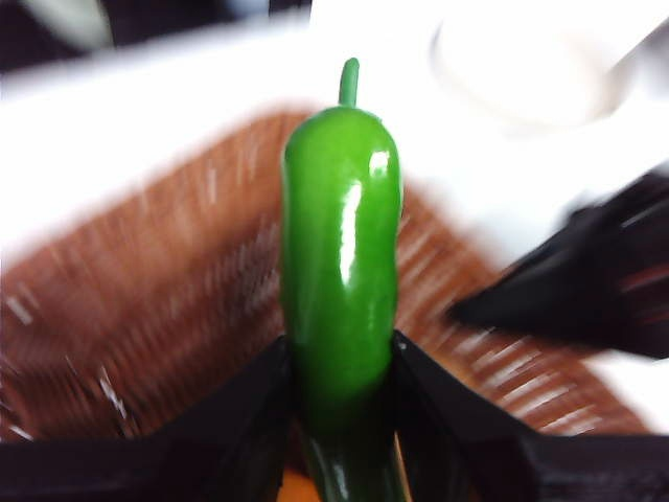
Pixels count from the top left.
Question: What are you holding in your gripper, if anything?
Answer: I'm holding a shiny green pepper.

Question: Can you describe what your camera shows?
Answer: A glossy green pepper is held upright between dark gripper fingers over a brown woven basket on a white surface, with a bit of something orange at the bottom and a blurry dark shape on the right.

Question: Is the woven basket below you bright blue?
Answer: No, it's brown.

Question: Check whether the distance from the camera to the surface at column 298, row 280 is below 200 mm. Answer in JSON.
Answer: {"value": true}

